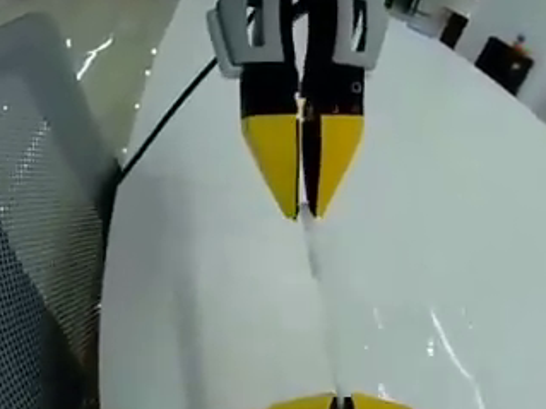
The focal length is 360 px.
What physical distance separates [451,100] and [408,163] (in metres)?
0.429

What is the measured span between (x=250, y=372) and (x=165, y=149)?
0.231m

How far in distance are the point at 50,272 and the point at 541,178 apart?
780 mm

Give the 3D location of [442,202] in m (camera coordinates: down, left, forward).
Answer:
(-0.003, -0.202, 0.400)

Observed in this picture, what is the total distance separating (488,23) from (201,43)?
9.527 ft

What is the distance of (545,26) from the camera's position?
6.088 ft

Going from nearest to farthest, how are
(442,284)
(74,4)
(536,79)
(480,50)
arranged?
(442,284) < (536,79) < (480,50) < (74,4)

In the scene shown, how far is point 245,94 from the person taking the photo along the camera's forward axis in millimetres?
150

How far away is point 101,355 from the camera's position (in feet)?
0.619

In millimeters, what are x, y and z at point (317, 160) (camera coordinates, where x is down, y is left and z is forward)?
(-21, -20, 166)

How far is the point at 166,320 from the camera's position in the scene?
0.219 m

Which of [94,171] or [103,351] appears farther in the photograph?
[94,171]

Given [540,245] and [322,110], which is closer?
[322,110]

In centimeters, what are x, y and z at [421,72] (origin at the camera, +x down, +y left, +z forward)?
(-36.2, -38.8, 86.8)

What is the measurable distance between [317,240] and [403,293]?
0.085m

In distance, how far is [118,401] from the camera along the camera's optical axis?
17.1 centimetres

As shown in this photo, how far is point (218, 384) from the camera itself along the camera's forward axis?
0.195m

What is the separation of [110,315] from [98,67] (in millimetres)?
2820

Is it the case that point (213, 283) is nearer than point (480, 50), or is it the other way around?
point (213, 283)

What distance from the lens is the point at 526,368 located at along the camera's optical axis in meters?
0.236

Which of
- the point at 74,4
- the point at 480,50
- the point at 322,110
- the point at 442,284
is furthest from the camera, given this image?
the point at 74,4

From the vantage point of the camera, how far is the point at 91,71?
2391mm

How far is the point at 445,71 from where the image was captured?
1.006 metres
